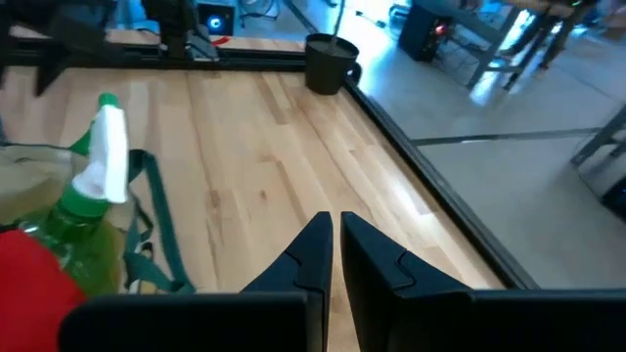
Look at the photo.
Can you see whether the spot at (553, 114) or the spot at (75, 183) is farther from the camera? the spot at (553, 114)
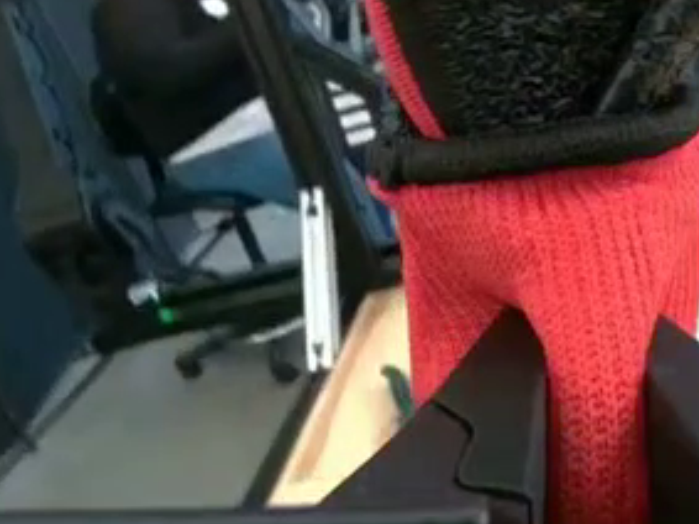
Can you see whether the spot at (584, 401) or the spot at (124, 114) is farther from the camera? the spot at (124, 114)
